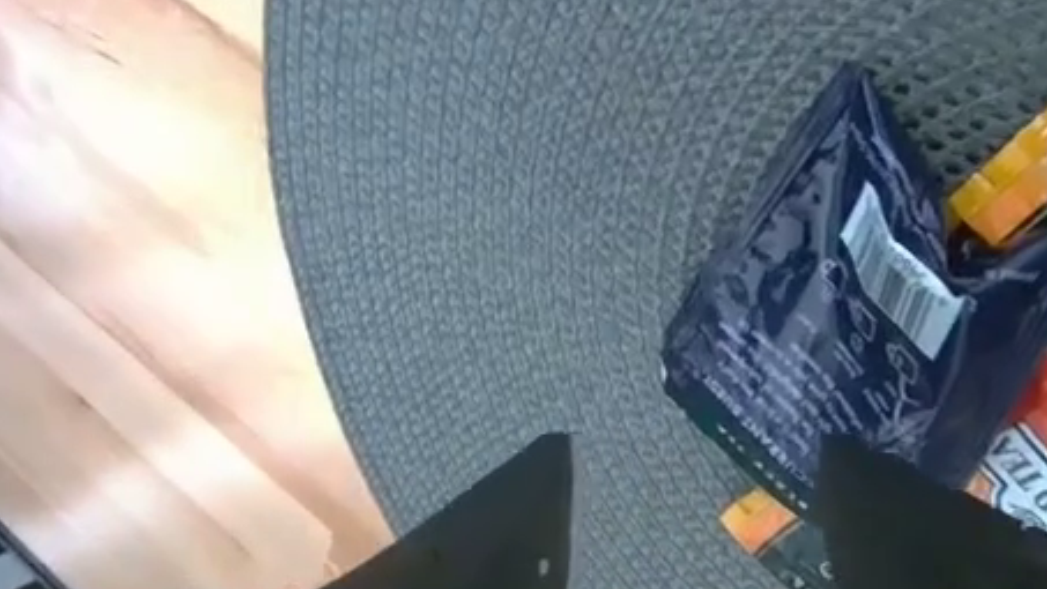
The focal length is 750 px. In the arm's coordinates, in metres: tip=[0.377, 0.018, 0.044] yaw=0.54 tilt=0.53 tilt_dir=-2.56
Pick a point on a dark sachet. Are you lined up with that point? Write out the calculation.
Dark sachet: at (835, 336)
Where the gripper would land: (785, 379)
Offset right in the image ≈ 0.008 m
Offset up in the image ≈ 0.011 m
Image right, in the arm's axes = (cos(yaw), sin(yaw)) = (cos(0.54), sin(0.54)) = (0.858, 0.514)
Image up, in the arm's axes = (-sin(yaw), cos(yaw)) = (-0.514, 0.858)
Move = offset right × image right + offset up × image up = 0.008 × (0.858, 0.514) + 0.011 × (-0.514, 0.858) = (0.001, 0.014) m
New position = tip + move = (0.377, 0.018) + (0.001, 0.014) = (0.378, 0.032) m
Length of the move = √(0.001² + 0.014²) = 0.014 m
Lined up (within 0.02 m)? 0.014 < 0.02, so yes
